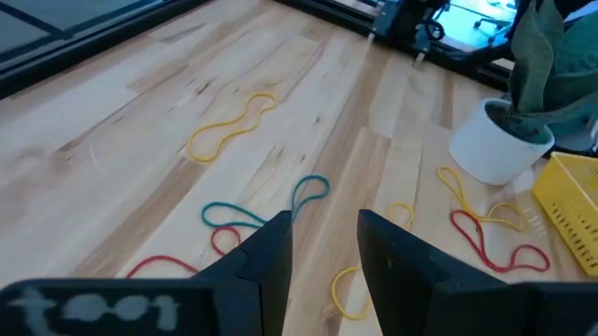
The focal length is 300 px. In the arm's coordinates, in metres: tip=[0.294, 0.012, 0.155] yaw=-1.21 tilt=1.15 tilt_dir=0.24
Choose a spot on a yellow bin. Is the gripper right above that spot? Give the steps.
Yellow bin: pixel (565, 186)
Spot straight below the gripper: below the image
Offset right in the image ≈ 0.341 m
Offset up in the image ≈ 0.179 m
Image right, in the arm's axes = (cos(yaw), sin(yaw)) = (cos(-1.21), sin(-1.21)) = (0.353, -0.936)
Image up, in the arm's axes = (-sin(yaw), cos(yaw)) = (0.936, 0.353)
Move = offset right × image right + offset up × image up = 0.341 × (0.353, -0.936) + 0.179 × (0.936, 0.353) = (0.288, -0.256) m
New position = tip + move = (0.294, 0.012) + (0.288, -0.256) = (0.582, -0.244) m
Distance to move = √(0.288² + (-0.256)²) = 0.385 m
Lined up (within 0.02 m)? 0.385 ≥ 0.02, so no
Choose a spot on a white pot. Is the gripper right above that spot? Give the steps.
White pot: pixel (492, 155)
Spot straight below the gripper: below the image
Offset right in the image ≈ 0.266 m
Offset up in the image ≈ 0.221 m
Image right, in the arm's axes = (cos(yaw), sin(yaw)) = (cos(-1.21), sin(-1.21)) = (0.353, -0.936)
Image up, in the arm's axes = (-sin(yaw), cos(yaw)) = (0.936, 0.353)
Move = offset right × image right + offset up × image up = 0.266 × (0.353, -0.936) + 0.221 × (0.936, 0.353) = (0.301, -0.171) m
New position = tip + move = (0.294, 0.012) + (0.301, -0.171) = (0.595, -0.159) m
Distance to move = √(0.301² + (-0.171)²) = 0.346 m
Lined up (within 0.02 m)? 0.346 ≥ 0.02, so no
